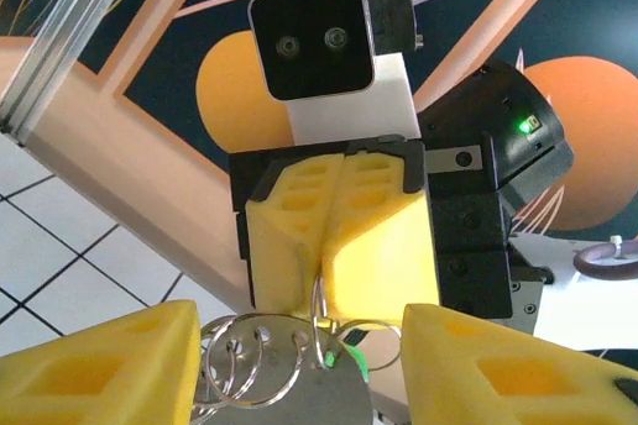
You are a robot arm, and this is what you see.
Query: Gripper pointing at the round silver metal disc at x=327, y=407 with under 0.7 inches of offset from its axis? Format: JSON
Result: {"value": false}
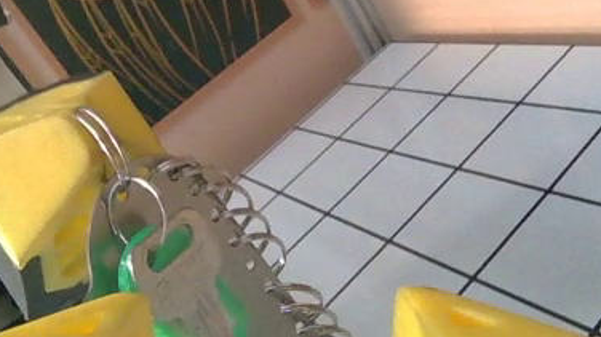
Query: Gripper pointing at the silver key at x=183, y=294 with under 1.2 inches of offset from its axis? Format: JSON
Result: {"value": false}
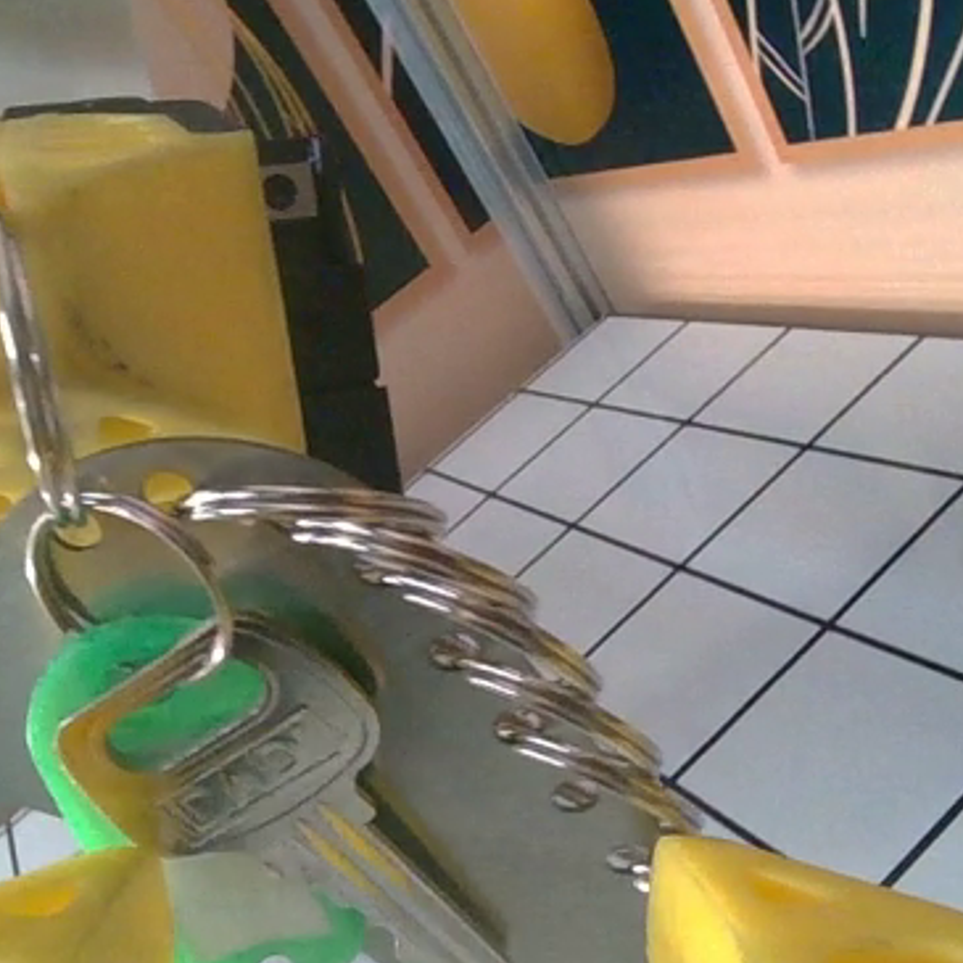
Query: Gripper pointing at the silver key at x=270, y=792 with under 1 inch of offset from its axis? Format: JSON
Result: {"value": true}
